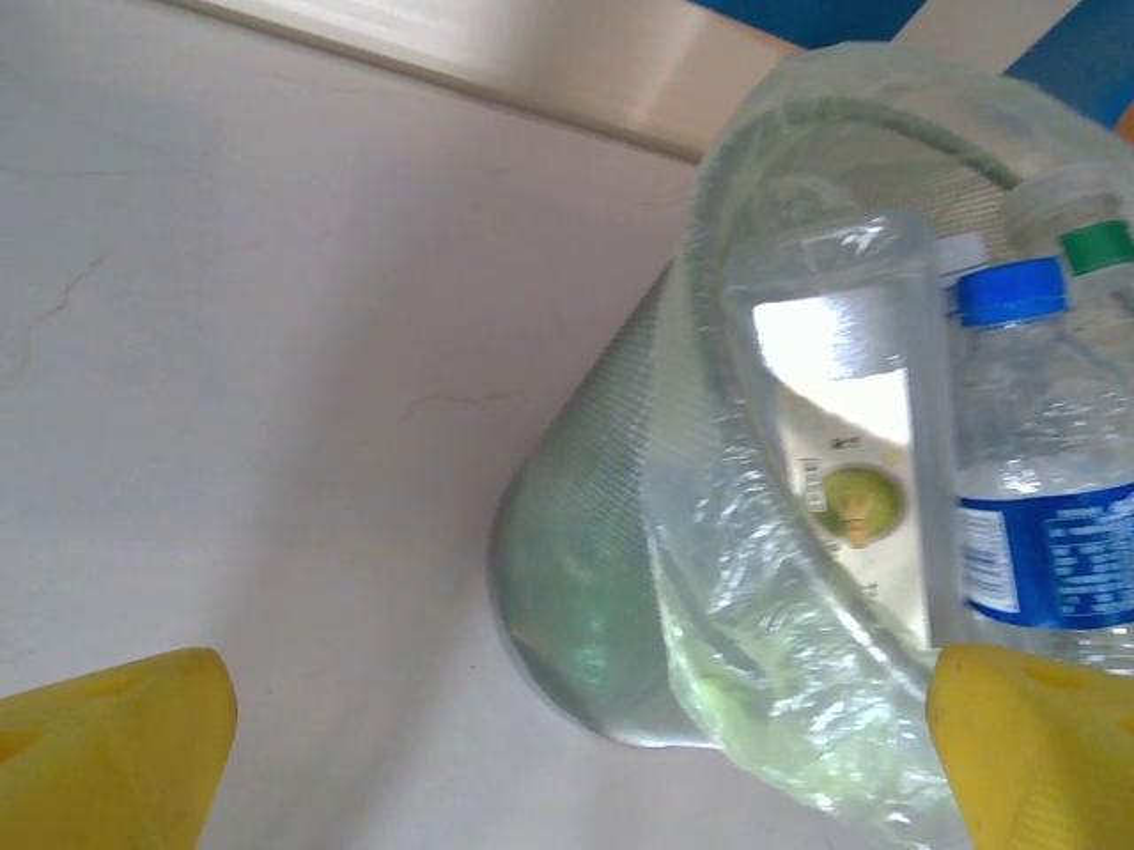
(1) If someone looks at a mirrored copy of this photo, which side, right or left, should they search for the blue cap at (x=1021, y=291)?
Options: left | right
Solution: left
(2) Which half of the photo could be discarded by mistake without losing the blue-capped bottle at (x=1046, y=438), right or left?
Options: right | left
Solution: left
